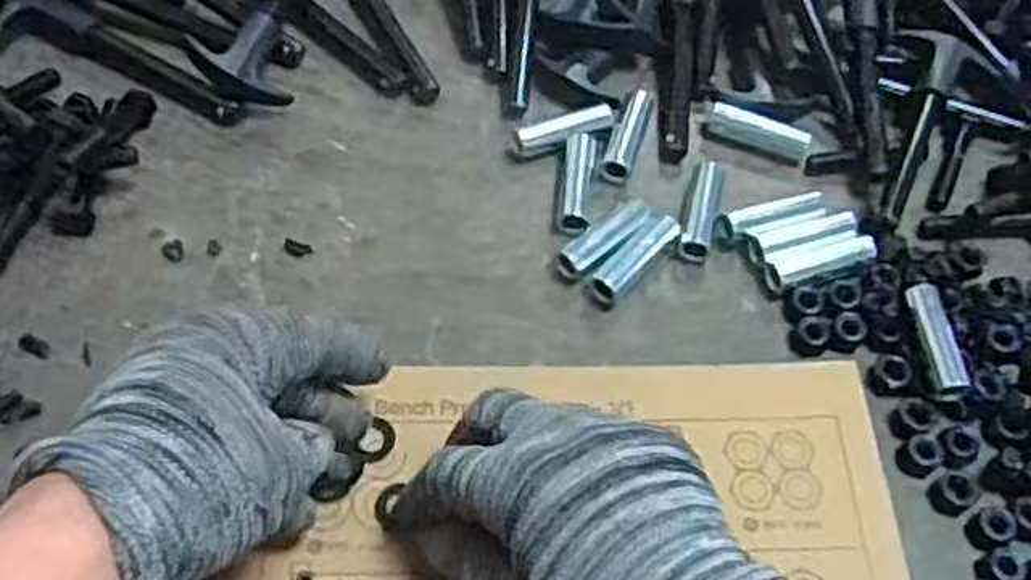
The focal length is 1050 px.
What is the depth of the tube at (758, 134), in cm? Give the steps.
Edge pixels: (705, 116), (812, 152)
Real span ≈ 5.6 cm
Span in the image = √((812 - 705)² + (152 - 116)²) = 113 px
Distance from the camera = focal length · real span / span in the image = 1050 · 5.6 / 113 = 52.0 cm
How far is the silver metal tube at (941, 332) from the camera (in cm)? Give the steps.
Edge pixels: (918, 283), (954, 395)
Real span ≈ 5.0 cm
Span in the image = √((954 - 918)² + (395 - 283)²) = 118 px
Distance from the camera = focal length · real span / span in the image = 1050 · 5.0 / 118 = 44.5 cm
